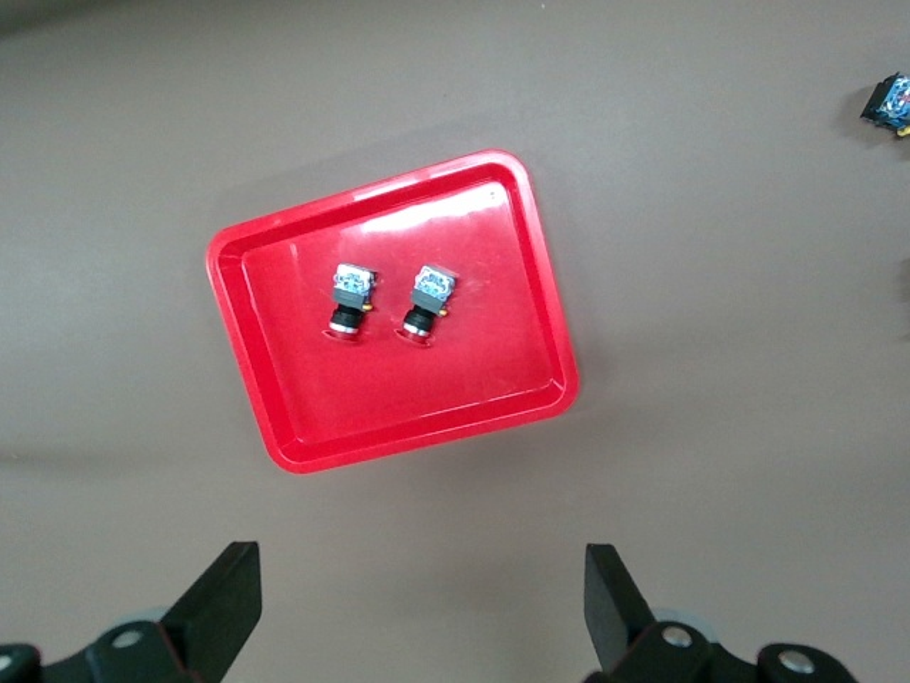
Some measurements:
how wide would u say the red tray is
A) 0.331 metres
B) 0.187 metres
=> A
